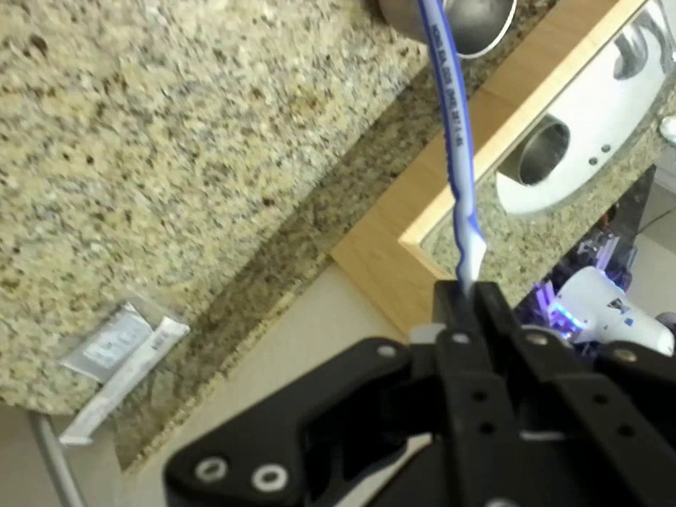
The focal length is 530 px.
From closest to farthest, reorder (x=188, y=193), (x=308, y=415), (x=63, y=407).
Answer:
1. (x=308, y=415)
2. (x=188, y=193)
3. (x=63, y=407)

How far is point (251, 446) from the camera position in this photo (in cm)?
9.0

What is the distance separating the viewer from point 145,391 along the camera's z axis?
2.046 ft

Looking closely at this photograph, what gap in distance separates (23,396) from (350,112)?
433 millimetres

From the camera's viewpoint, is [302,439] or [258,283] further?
[258,283]

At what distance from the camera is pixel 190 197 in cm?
51.9

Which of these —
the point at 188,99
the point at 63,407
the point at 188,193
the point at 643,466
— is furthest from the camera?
the point at 63,407

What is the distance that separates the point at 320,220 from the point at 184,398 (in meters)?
0.240

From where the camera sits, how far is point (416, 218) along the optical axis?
19.37 inches

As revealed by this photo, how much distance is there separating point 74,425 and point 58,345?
0.337ft

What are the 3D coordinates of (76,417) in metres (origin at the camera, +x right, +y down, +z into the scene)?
(-0.275, 0.173, 0.581)

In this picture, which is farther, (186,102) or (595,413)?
(186,102)

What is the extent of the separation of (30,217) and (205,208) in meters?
0.146

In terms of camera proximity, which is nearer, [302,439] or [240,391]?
[302,439]

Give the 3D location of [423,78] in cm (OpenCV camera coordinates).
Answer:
(9.1, -18.5, 55.7)

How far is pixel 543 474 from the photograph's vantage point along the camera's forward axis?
0.083 meters

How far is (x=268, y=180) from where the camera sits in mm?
551

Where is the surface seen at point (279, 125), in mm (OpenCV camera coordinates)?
(-56, -124, 522)

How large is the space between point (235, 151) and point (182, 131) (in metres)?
0.054

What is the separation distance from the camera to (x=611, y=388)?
0.317ft

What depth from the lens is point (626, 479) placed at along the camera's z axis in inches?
2.86

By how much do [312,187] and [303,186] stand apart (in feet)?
0.041

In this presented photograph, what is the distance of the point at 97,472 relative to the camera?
592 millimetres
